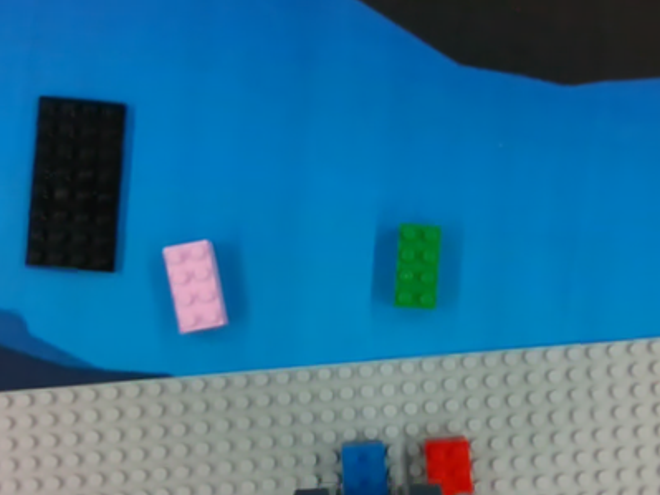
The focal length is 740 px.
Which side of the image centre is crowded by the grey baseplate, right or left? Answer: left
For someone being photographed and looking back at this camera, is the grey baseplate on their right or left? Answer: right
If this photo were printed mirror-reversed across a two-page spread, which page would the red brick @ x=447, y=466 be on, right or left? Answer: left
To touch the pink brick @ x=194, y=287 and then the red brick @ x=447, y=466, should the gripper travel to the right or left? Answer: right
To move the blue cloth @ x=586, y=191 off the picture by the shortest route, should it be slid left or right? Answer: right
